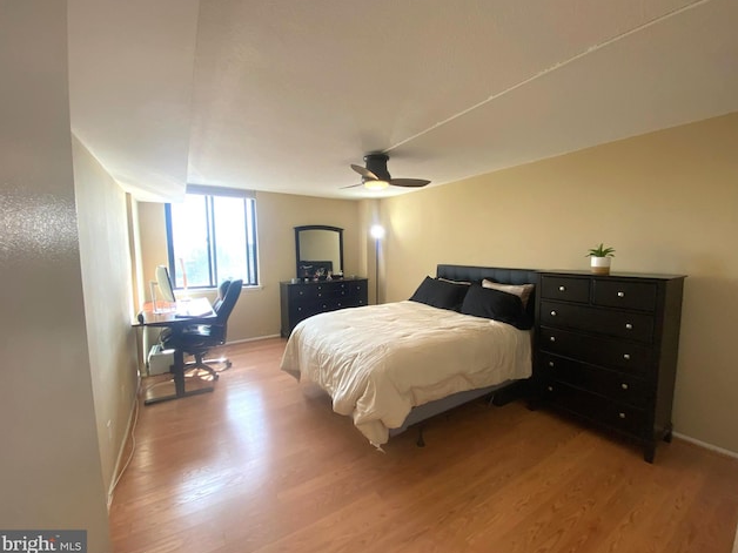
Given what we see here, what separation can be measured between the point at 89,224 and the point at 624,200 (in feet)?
12.7

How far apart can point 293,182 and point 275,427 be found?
2945mm

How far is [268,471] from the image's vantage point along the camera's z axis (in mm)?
1970

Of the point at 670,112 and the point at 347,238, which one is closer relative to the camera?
the point at 670,112

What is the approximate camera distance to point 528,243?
3282 millimetres

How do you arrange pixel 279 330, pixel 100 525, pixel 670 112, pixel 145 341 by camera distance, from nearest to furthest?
1. pixel 100 525
2. pixel 670 112
3. pixel 145 341
4. pixel 279 330

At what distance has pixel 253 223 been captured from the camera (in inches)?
190

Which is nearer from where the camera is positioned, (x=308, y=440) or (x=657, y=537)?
(x=657, y=537)

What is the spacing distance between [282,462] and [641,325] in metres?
2.60

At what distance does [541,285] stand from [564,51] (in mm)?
1760

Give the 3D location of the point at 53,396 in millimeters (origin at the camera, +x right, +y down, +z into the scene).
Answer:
(-709, 270, 694)

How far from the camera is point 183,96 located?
1395 millimetres

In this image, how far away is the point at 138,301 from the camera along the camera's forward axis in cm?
356

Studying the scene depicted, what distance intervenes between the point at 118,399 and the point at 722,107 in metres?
4.53

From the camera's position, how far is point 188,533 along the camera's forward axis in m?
1.54

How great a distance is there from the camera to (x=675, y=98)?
72.1 inches

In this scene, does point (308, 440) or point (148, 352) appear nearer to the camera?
point (308, 440)

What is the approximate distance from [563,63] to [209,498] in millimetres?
2979

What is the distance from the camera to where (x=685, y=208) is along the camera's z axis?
224 centimetres

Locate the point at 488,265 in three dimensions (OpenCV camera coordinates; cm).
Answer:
(146, -13, 372)

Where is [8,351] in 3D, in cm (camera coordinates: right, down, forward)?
(-65, 14, 56)

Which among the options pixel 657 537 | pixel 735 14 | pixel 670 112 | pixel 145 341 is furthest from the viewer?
pixel 145 341

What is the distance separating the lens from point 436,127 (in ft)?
7.39
